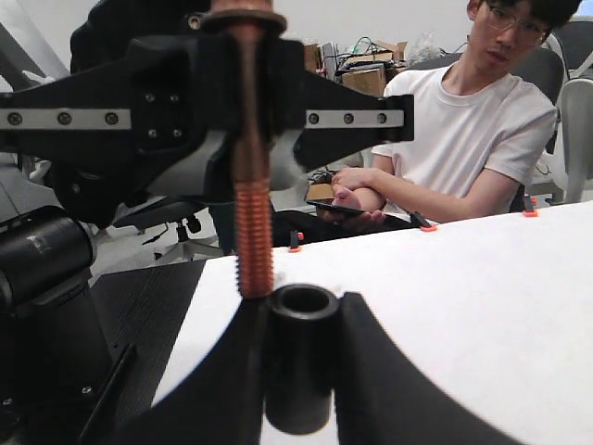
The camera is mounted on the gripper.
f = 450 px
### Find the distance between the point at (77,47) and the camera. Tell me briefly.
The point at (77,47) is at a depth of 21.4 centimetres.

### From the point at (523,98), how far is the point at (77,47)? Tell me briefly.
From the point at (523,98) to the point at (77,47) it is 90.0 centimetres.

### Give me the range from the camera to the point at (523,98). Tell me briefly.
From where the picture was taken, the point at (523,98) is about 91.3 centimetres away.

